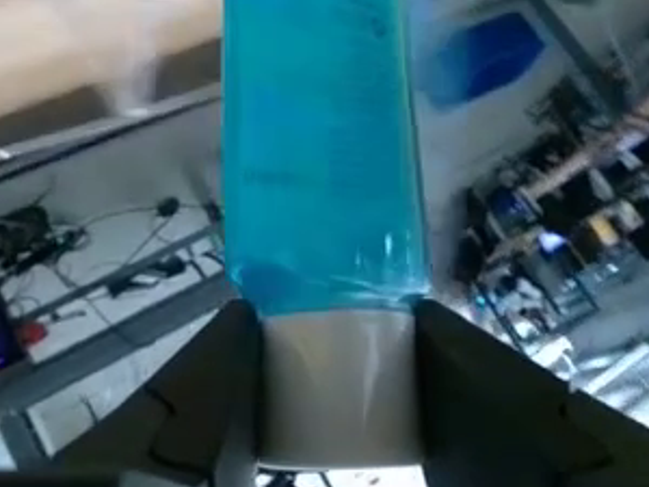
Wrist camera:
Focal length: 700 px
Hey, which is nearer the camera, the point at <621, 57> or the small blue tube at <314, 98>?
the small blue tube at <314, 98>
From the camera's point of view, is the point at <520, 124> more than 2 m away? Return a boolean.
true
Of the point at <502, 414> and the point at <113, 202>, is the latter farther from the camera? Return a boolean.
true
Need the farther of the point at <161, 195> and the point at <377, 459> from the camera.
the point at <161, 195>
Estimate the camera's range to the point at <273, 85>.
about 0.10 m
